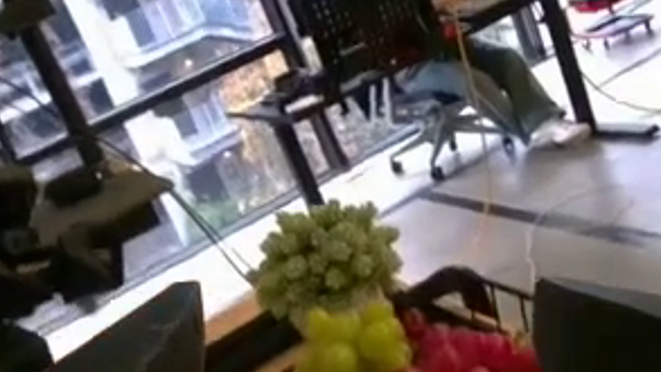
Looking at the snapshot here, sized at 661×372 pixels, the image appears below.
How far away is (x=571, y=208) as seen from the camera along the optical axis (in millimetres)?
2877

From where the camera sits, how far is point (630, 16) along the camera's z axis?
4828mm

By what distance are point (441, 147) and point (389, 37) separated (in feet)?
4.459

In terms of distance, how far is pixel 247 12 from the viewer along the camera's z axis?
4.075m

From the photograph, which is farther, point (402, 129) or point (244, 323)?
point (402, 129)

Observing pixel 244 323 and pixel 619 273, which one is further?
pixel 619 273

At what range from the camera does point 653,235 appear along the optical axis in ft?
8.094

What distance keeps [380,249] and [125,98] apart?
3414 millimetres

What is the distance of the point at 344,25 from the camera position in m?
2.563

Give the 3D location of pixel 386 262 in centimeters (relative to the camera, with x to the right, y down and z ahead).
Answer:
(5.3, 7.2, 69.5)

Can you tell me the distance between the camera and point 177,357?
0.278ft

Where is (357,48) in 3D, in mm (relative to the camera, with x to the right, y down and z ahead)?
(92, -481, 2564)

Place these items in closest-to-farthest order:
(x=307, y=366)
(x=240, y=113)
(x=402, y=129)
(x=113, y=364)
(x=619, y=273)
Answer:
(x=113, y=364) → (x=307, y=366) → (x=619, y=273) → (x=240, y=113) → (x=402, y=129)

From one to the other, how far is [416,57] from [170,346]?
2.691 m

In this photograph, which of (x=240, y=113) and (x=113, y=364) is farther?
(x=240, y=113)

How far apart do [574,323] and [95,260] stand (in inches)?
21.13

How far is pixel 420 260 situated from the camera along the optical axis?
9.773 ft

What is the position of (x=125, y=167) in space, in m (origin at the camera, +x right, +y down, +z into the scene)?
(-0.366, -0.032, 1.293)

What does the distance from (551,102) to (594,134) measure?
24.8cm

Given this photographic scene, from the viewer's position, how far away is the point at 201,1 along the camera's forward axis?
13.030 feet

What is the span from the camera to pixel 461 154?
13.040 ft

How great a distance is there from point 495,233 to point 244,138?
5.237ft

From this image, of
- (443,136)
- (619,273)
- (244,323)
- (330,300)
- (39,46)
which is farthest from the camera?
(443,136)
